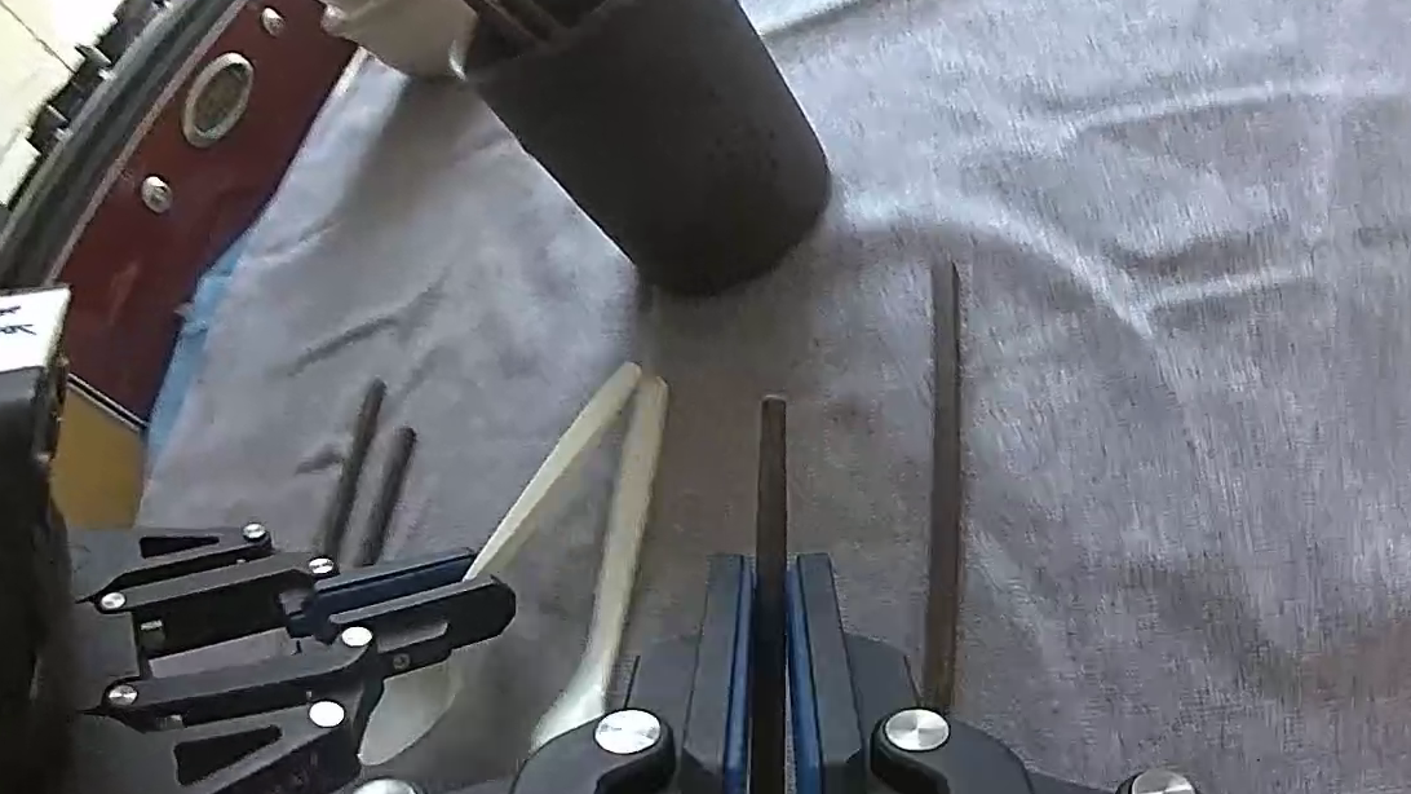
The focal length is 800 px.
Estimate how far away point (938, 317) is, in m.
0.212
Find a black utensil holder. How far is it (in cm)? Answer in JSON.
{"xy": [663, 118], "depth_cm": 20.0}
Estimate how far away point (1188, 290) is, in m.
0.180
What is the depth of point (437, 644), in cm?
18.0
